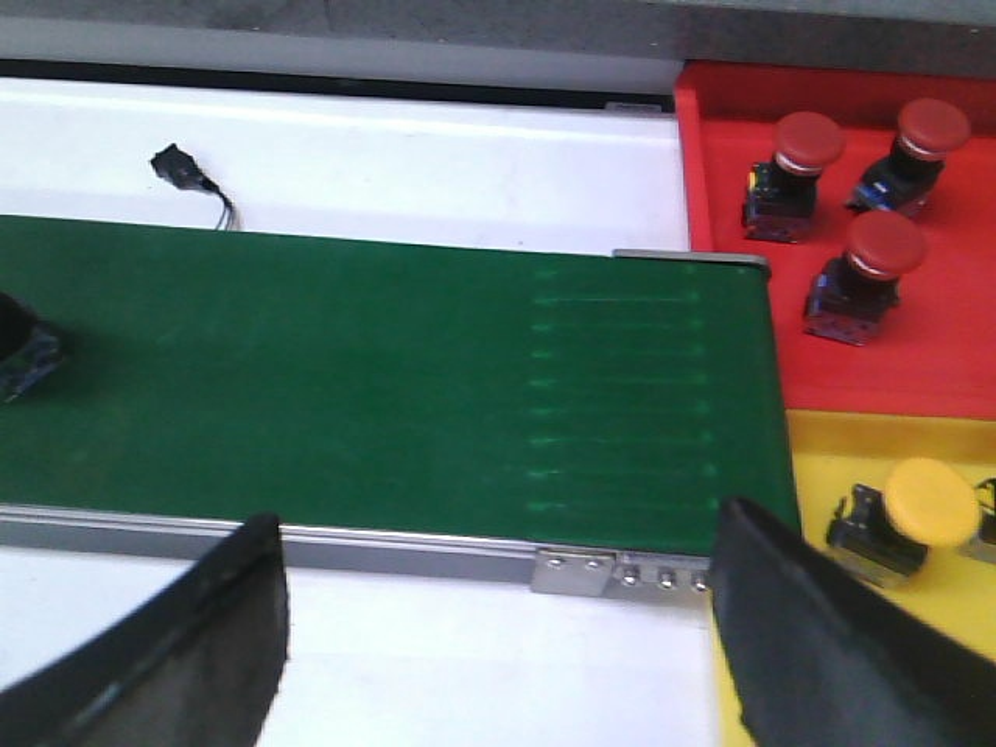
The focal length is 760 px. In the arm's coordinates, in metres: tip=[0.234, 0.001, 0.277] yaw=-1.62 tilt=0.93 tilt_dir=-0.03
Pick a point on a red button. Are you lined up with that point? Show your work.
Red button: pixel (806, 136)
Spot straight below the gripper: (531, 734)
Error right in the picture: about 0.163 m
Error up in the picture: about 0.281 m
Picture right, in the arm's axes = (cos(yaw), sin(yaw)) = (cos(-1.62), sin(-1.62)) = (-0.049, -0.999)
Picture up, in the arm's axes = (-sin(yaw), cos(yaw)) = (0.999, -0.049)
Move = error right * picture right + error up * picture up = 0.163 * (-0.049, -0.999) + 0.281 * (0.999, -0.049) = (0.273, -0.177) m
Target = tip + move = (0.234, 0.001) + (0.273, -0.177) = (0.507, -0.176) m
Length of the move = sqrt(0.273^2 + (-0.177)^2) = 0.325 m
Lined up (within 0.02 m)? 0.325 >= 0.02, so no
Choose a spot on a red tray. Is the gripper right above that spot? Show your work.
Red tray: pixel (931, 361)
Spot straight below the gripper: (531, 734)
Error right in the picture: about 0.234 m
Error up in the picture: about 0.187 m
Picture right, in the arm's axes = (cos(yaw), sin(yaw)) = (cos(-1.62), sin(-1.62)) = (-0.049, -0.999)
Picture up, in the arm's axes = (-sin(yaw), cos(yaw)) = (0.999, -0.049)
Move = error right * picture right + error up * picture up = 0.234 * (-0.049, -0.999) + 0.187 * (0.999, -0.049) = (0.175, -0.243) m
Target = tip + move = (0.234, 0.001) + (0.175, -0.243) = (0.409, -0.242) m
Length of the move = sqrt(0.175^2 + (-0.243)^2) = 0.299 m
Lined up (within 0.02 m)? 0.299 >= 0.02, so no
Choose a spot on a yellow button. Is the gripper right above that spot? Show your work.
Yellow button: pixel (931, 506)
Spot straight below the gripper: (531, 734)
Error right in the picture: about 0.166 m
Error up in the picture: about 0.075 m
Picture right, in the arm's axes = (cos(yaw), sin(yaw)) = (cos(-1.62), sin(-1.62)) = (-0.049, -0.999)
Picture up, in the arm's axes = (-sin(yaw), cos(yaw)) = (0.999, -0.049)
Move = error right * picture right + error up * picture up = 0.166 * (-0.049, -0.999) + 0.075 * (0.999, -0.049) = (0.067, -0.170) m
Target = tip + move = (0.234, 0.001) + (0.067, -0.170) = (0.301, -0.169) m
Length of the move = sqrt(0.067^2 + (-0.170)^2) = 0.183 m
Lined up (within 0.02 m)? 0.183 >= 0.02, so no
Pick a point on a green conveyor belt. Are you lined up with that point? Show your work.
Green conveyor belt: pixel (545, 397)
Spot straight below the gripper: (531, 734)
Error right in the picture: about 0.014 m
Error up in the picture: about 0.135 m
Picture right, in the arm's axes = (cos(yaw), sin(yaw)) = (cos(-1.62), sin(-1.62)) = (-0.049, -0.999)
Picture up, in the arm's axes = (-sin(yaw), cos(yaw)) = (0.999, -0.049)
Move = error right * picture right + error up * picture up = 0.014 * (-0.049, -0.999) + 0.135 * (0.999, -0.049) = (0.134, -0.021) m
Target = tip + move = (0.234, 0.001) + (0.134, -0.021) = (0.368, -0.020) m
Length of the move = sqrt(0.134^2 + (-0.021)^2) = 0.136 m
Lined up (within 0.02 m)? 0.136 >= 0.02, so no
